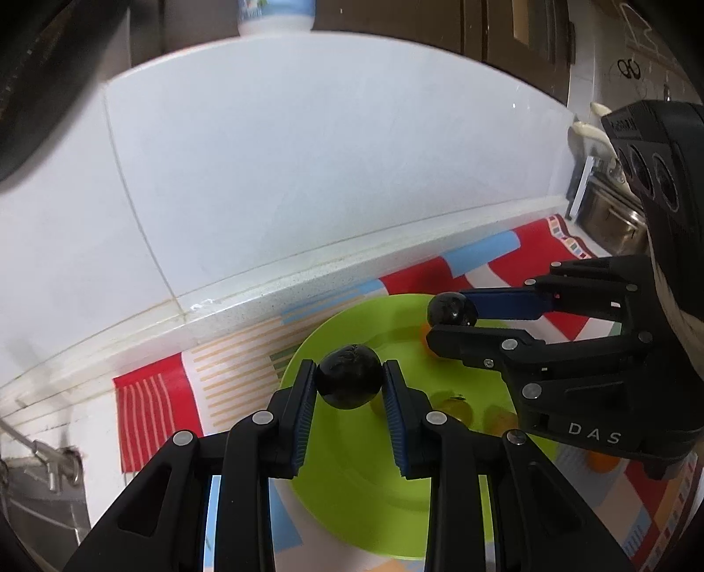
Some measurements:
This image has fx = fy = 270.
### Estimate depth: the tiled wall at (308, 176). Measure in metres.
~0.191 metres

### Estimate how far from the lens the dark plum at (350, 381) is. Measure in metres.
~0.100 metres

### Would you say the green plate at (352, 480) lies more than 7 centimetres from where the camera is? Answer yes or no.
Yes

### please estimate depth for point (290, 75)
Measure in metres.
~0.131 metres

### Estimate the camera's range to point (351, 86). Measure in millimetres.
~154 millimetres

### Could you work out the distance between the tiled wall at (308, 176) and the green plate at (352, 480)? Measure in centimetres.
~21.7 centimetres

